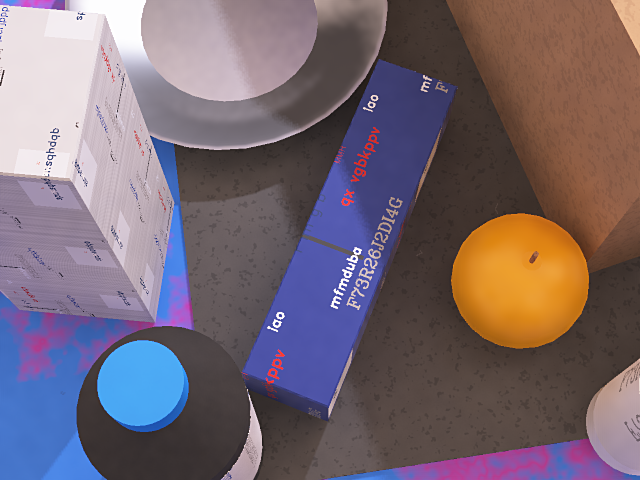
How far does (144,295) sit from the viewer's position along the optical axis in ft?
1.602

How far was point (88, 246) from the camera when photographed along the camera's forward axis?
0.413m

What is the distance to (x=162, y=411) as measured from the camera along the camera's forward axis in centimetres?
34.0

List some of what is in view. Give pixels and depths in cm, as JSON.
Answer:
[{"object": "bottle", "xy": [168, 410], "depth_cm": 34.0}]

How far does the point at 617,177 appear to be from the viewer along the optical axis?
436 mm

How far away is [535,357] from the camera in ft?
1.688

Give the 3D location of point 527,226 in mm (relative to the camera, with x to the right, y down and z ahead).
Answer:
(100, -7, 478)

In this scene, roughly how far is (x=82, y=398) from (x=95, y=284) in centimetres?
8.9

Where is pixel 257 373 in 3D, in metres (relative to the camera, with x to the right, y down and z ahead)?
(-0.030, 0.063, 0.472)

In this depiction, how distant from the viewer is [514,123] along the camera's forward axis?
54.2 centimetres

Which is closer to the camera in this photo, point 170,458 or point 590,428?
point 170,458

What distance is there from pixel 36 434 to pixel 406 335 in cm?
19.6

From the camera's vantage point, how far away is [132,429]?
34.9 centimetres

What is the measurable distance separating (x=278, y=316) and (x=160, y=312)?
7.8 centimetres

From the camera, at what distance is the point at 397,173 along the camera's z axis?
1.665 feet

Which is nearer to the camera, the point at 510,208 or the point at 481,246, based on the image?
the point at 481,246

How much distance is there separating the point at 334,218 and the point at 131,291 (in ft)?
0.350

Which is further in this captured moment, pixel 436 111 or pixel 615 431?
pixel 436 111
